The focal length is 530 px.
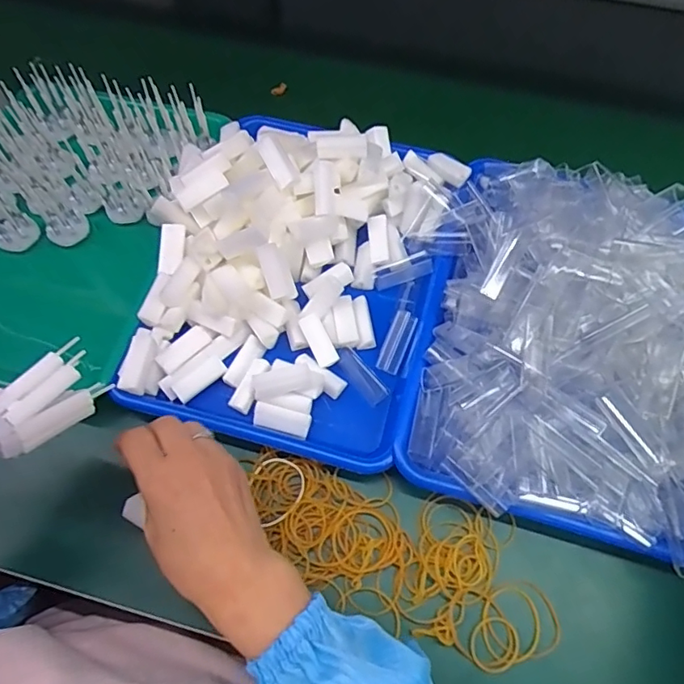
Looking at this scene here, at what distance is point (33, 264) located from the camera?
521 millimetres

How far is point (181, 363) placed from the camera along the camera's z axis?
0.44m

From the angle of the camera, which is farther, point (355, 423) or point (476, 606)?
point (355, 423)

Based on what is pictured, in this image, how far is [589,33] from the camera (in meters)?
0.97

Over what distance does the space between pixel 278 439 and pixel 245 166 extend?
0.24 meters

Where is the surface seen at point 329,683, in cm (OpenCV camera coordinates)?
(-0.6, 17.5, 27.3)

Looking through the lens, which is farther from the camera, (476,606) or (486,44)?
(486,44)

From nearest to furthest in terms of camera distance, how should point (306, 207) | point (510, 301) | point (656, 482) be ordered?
point (656, 482), point (510, 301), point (306, 207)

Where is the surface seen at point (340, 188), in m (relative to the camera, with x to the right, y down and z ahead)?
(-0.001, -0.140, 0.487)

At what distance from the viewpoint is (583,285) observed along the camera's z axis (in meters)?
0.40

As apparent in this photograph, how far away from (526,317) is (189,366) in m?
0.27

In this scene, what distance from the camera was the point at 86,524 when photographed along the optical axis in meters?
0.41

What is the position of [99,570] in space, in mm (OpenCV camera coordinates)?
(-181, 171, 399)

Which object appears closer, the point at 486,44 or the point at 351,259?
the point at 351,259

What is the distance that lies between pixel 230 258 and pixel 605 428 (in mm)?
320

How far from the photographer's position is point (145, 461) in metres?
0.33

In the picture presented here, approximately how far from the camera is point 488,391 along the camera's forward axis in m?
0.40

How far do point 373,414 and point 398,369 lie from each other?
0.04 metres

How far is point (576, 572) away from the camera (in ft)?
1.35

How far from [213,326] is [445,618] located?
0.938 ft

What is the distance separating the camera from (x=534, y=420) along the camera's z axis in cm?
38.5

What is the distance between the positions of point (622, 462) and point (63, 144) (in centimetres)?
59.5

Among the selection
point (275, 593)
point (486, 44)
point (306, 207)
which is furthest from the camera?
point (486, 44)
